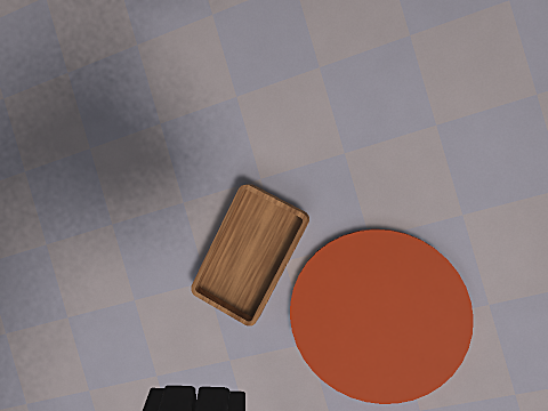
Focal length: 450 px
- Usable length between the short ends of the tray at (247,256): 61 millimetres
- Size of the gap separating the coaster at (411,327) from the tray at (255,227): 8 millimetres
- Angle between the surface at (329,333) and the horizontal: 0 degrees
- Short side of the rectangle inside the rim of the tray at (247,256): 35 millimetres
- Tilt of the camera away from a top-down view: 10 degrees
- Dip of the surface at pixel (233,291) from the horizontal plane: 0 degrees
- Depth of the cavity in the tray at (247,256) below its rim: 8 millimetres
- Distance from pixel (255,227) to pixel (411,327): 93 millimetres
